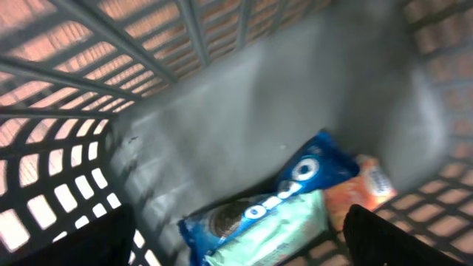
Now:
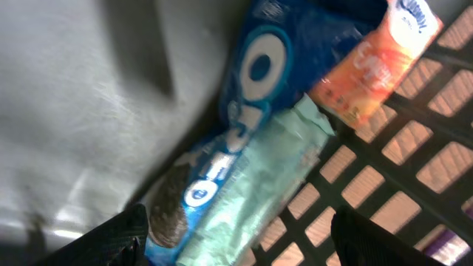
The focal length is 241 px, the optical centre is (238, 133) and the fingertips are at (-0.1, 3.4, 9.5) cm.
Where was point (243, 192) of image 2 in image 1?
[270, 226]
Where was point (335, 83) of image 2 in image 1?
[333, 195]
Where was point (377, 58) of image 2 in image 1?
[358, 193]
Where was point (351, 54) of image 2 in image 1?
[342, 184]
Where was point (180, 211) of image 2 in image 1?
[239, 218]
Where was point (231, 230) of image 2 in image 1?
[255, 246]
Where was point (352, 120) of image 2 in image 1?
[337, 224]
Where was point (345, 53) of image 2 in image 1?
[340, 181]
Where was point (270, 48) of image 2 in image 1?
[310, 164]
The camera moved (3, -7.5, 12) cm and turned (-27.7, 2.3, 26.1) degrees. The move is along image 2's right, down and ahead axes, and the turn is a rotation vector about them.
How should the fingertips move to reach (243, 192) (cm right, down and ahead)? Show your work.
Same point in image 1: (270, 226)
Lens distortion: small
Without the rotation = (270, 226) rotated by (27.7, -2.3, -26.1) degrees = (269, 89)
Parallax in y = 89 − 192 = -103 px
Pixels from centre = 89 − 133 = -44 px
Depth = (focal length × move down − pixels from centre × move ahead) / parallax = (241 × (-7.5) − (-44) × 12) / (-103) = (-1807.5 − (-528)) / (-103) = -1279.5 / (-103) = 12.4 cm
Right of the camera = (x − centre x) × depth / focal length = (243 − 238) × 12.4 / 241 = 0.3 cm
Down from the camera = (y − centre y) × depth / focal length = (192 − 133) × 12.4 / 241 = 3.0 cm
From the fingertips = (right, down, depth) − fingertips = (0.3, 3.0, 12.4) − (-0.1, 3.4, 9.5) = (0.4, -0.4, 2.9) cm
Would the fingertips close on that exact spot? no
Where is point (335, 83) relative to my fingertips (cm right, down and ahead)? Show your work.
Same point in image 1: (333, 195)
Lens distortion: small
Without the rotation = (333, 195) rotated by (27.7, -2.3, -26.1) degrees = (316, 33)
Parallax in y = 33 − 83 = -50 px
Pixels from centre = 33 − 133 = -100 px
Depth = (focal length × move down − pixels from centre × move ahead) / parallax = (241 × (-7.5) − (-100) × 12) / (-50) = (-1807.5 − (-1200)) / (-50) = -607.5 / (-50) = 12.2 cm
Right of the camera = (x − centre x) × depth / focal length = (335 − 238) × 12.2 / 241 = 4.9 cm
Down from the camera = (y − centre y) × depth / focal length = (83 − 133) × 12.2 / 241 = -2.5 cm
From the fingertips = (right, down, depth) − fingertips = (4.9, -2.5, 12.2) − (-0.1, 3.4, 9.5) = (5.0, -5.9, 2.7) cm
Would the fingertips close on that exact spot? no
